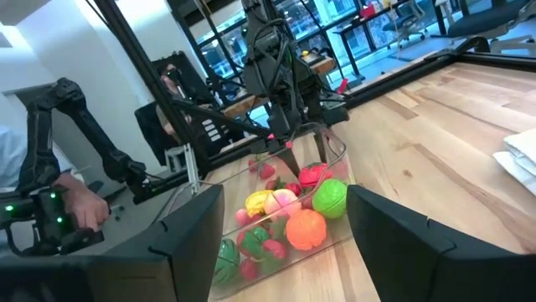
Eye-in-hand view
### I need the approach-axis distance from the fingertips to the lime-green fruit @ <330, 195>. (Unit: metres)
0.174

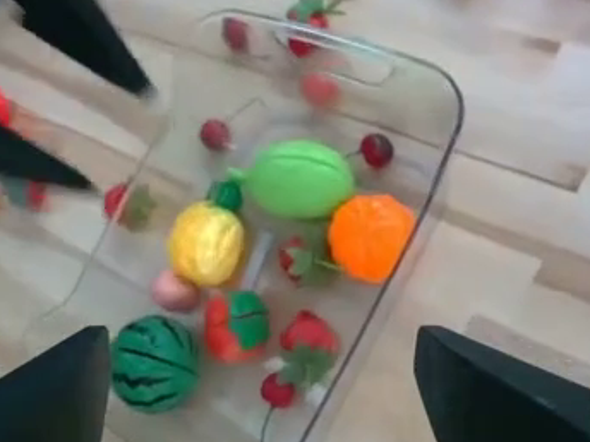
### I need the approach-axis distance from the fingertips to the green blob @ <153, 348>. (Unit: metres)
0.202

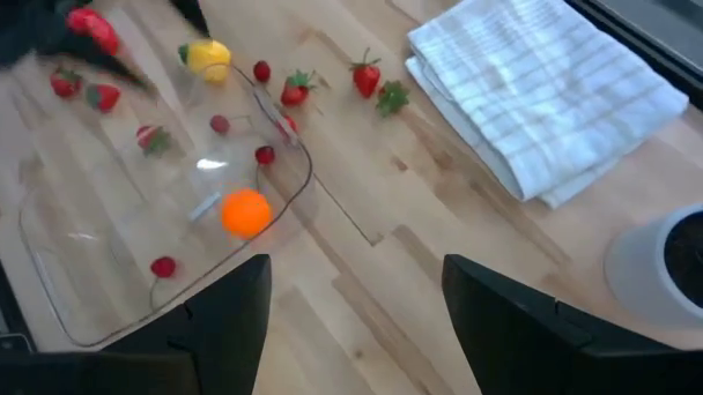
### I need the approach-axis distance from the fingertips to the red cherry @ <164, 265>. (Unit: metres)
0.259

